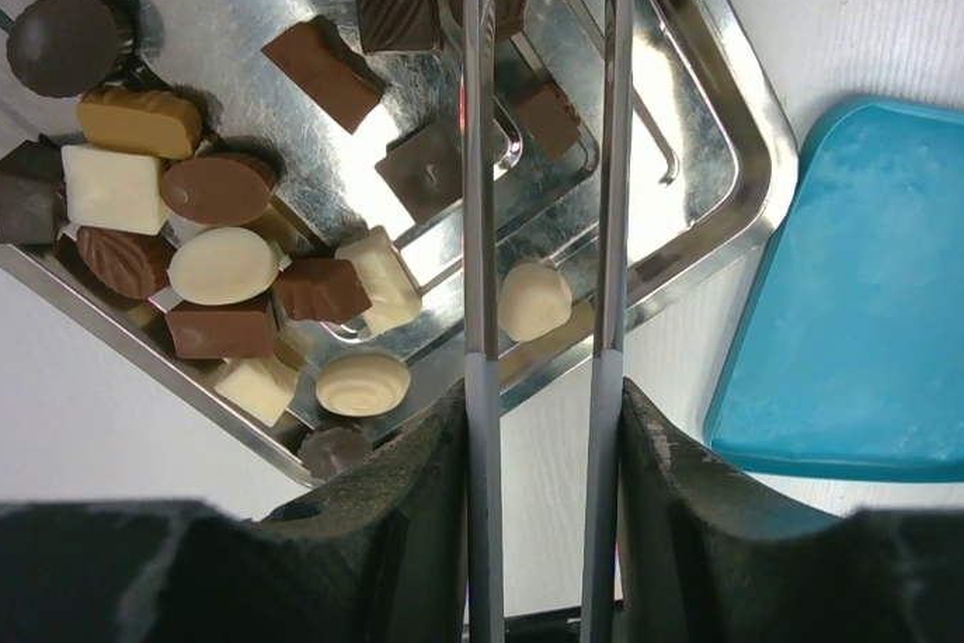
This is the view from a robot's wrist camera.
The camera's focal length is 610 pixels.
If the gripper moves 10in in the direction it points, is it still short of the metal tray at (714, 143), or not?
No
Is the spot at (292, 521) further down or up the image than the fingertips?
Down
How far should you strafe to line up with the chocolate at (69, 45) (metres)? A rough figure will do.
0.14 left
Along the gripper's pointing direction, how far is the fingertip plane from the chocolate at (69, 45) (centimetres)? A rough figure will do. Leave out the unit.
9
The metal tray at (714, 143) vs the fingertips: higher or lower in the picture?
Higher
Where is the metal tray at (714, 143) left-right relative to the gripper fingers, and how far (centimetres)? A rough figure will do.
7 right
